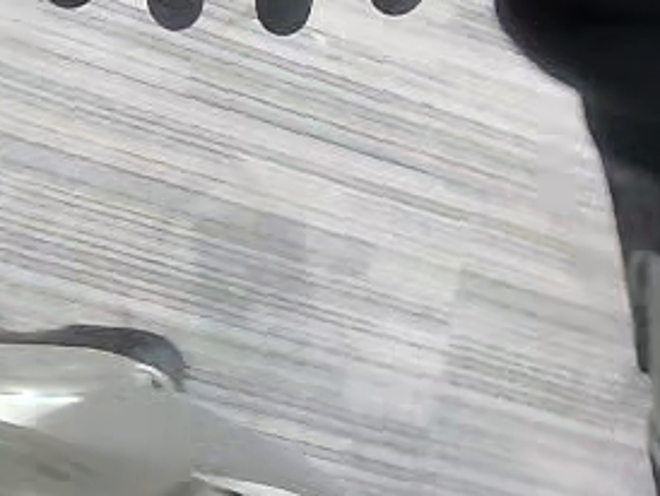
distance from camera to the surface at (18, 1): 551 mm
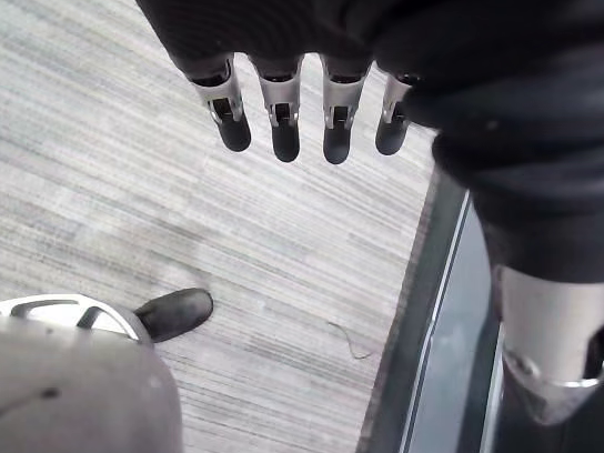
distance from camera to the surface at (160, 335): 516 mm
